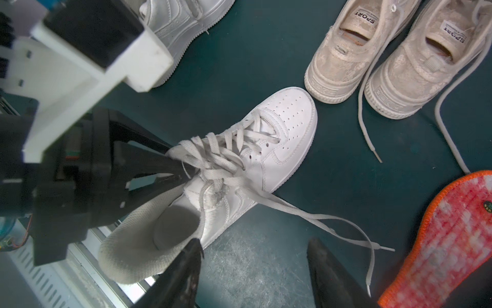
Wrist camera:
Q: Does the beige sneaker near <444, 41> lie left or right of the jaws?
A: right
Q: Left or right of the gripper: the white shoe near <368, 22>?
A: Should be right.
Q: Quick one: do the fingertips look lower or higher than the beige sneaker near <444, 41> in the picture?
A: The fingertips are lower in the picture.
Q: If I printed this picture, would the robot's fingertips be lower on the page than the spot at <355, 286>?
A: No.
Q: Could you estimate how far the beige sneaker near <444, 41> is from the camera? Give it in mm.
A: Approximately 209 millimeters.
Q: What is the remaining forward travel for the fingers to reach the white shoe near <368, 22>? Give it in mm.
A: Approximately 218 millimeters.
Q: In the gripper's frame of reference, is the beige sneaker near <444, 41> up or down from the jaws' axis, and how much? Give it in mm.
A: 107 millimeters up.
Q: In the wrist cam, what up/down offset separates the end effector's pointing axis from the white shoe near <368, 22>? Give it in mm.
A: 129 millimeters up in the wrist view.
